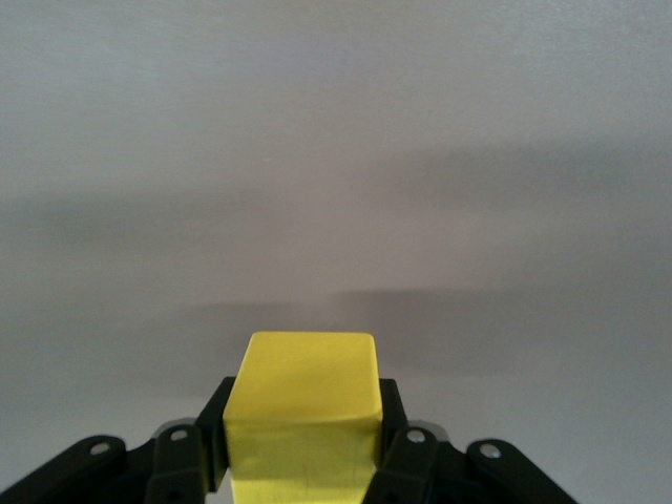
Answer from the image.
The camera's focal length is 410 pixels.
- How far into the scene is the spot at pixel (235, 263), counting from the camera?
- 224 mm.
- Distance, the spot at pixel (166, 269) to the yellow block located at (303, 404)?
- 140 mm.
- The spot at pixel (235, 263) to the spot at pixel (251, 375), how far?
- 102 mm.
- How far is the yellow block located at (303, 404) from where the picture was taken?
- 121 mm.
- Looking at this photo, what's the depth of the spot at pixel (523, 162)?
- 205 mm.
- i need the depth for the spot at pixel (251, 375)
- 132 mm.
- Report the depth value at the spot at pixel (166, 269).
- 225 mm.
